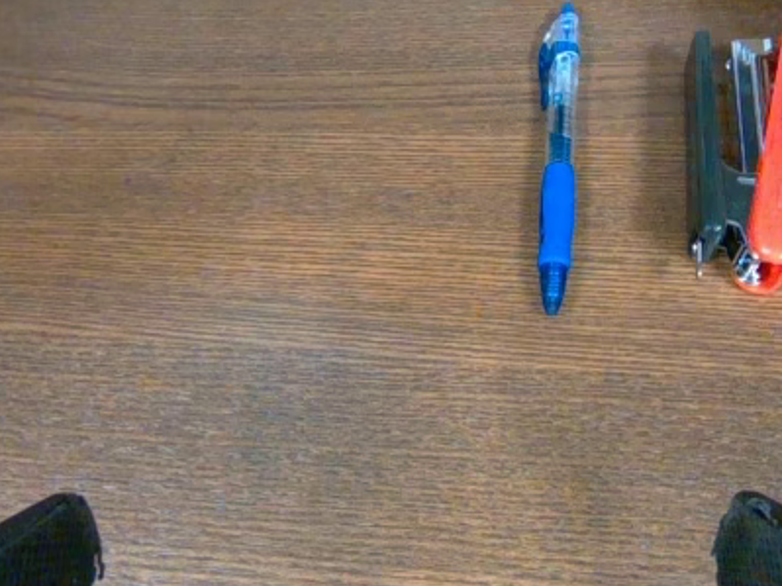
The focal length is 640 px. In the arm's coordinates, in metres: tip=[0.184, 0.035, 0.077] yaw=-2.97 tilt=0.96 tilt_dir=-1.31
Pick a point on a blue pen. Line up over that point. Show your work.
Blue pen: at (559, 51)
Where the gripper would land: (451, 579)
Offset right in the picture ≈ 0.048 m
Offset up in the picture ≈ 0.191 m
Picture right, in the arm's axes = (cos(yaw), sin(yaw)) = (cos(-2.97), sin(-2.97)) = (-0.985, -0.171)
Picture up, in the arm's axes = (-sin(yaw), cos(yaw)) = (0.171, -0.985)
Move = offset right × picture right + offset up × picture up = 0.048 × (-0.985, -0.171) + 0.191 × (0.171, -0.985) = (-0.015, -0.196) m
New position = tip + move = (0.184, 0.035) + (-0.015, -0.196) = (0.169, -0.161) m
Distance to move = √((-0.015)² + (-0.196)²) = 0.197 m
Lined up to begin with (within 0.02 m)? 0.197 ≥ 0.02, so no
